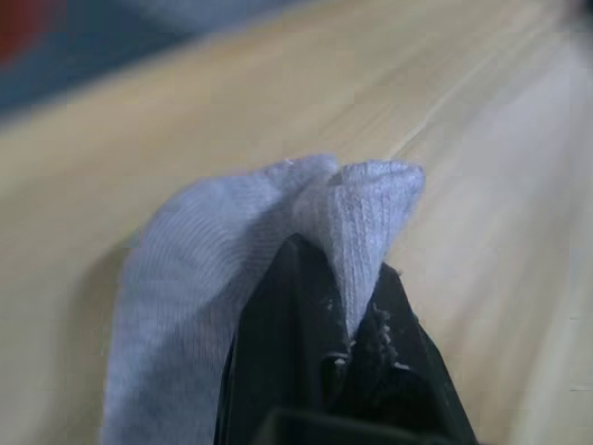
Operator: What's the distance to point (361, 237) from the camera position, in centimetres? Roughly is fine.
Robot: The camera is 7 centimetres from point (361, 237).
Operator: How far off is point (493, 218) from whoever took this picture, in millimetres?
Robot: Estimated at 230 millimetres.
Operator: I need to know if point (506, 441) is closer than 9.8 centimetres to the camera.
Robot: No.
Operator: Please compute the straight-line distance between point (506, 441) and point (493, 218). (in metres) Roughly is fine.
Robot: They're about 0.11 metres apart.
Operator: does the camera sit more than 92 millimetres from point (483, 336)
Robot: Yes.
